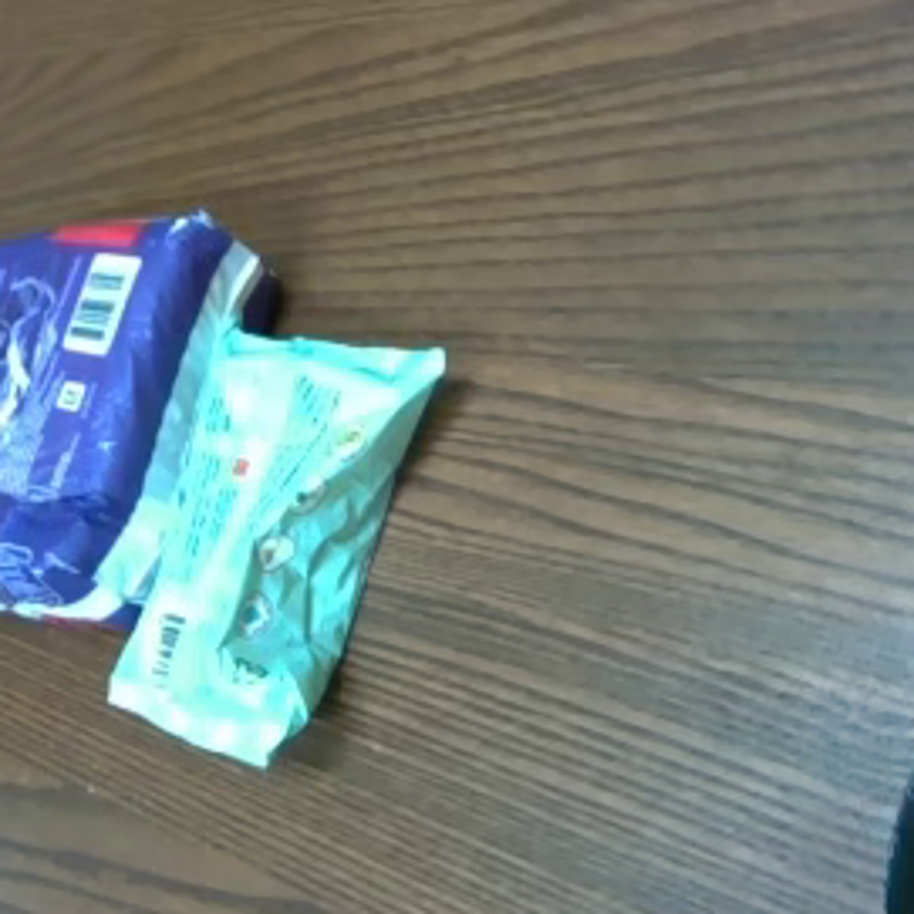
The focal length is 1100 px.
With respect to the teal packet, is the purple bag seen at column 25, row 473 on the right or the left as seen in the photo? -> left
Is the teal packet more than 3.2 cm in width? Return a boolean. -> True
